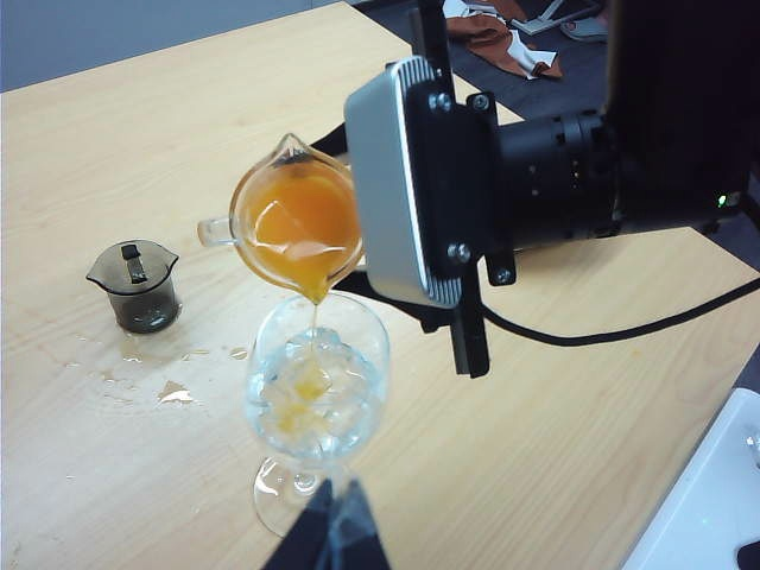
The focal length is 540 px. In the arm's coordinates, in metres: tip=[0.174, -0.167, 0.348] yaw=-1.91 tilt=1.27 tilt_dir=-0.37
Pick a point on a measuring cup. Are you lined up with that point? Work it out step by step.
Measuring cup: at (298, 227)
Spot straight below the gripper: below the picture
Offset right in the picture ≈ -0.028 m
Offset up in the picture ≈ 0.145 m
Picture right, in the arm's axes = (cos(yaw), sin(yaw)) = (cos(-1.91), sin(-1.91)) = (-0.333, -0.943)
Picture up, in the arm's axes = (-sin(yaw), cos(yaw)) = (0.943, -0.333)
Move = offset right × picture right + offset up × picture up = -0.028 × (-0.333, -0.943) + 0.145 × (0.943, -0.333) = (0.146, -0.022) m
Target = tip + move = (0.174, -0.167) + (0.146, -0.022) = (0.320, -0.189) m
Distance to move = √(0.146² + (-0.022)²) = 0.148 m
Lined up (within 0.02 m)? 0.148 ≥ 0.02, so no
